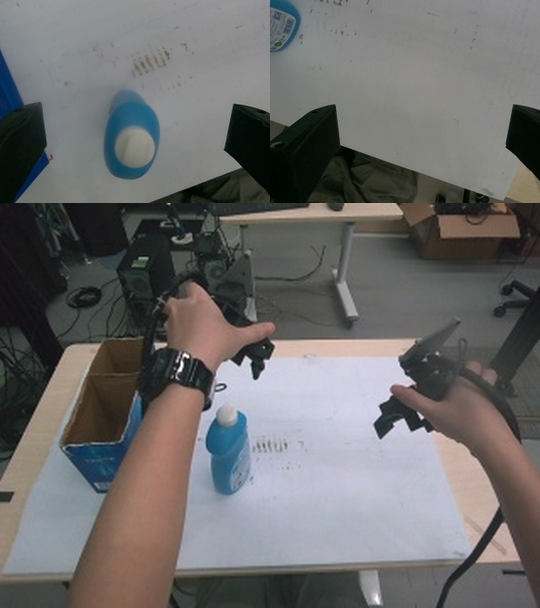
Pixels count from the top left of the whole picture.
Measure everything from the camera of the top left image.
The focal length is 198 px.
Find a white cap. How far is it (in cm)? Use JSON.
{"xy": [134, 147], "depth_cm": 15.7}
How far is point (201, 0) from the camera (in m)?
0.329
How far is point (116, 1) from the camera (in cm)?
33.0
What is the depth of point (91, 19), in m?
0.333
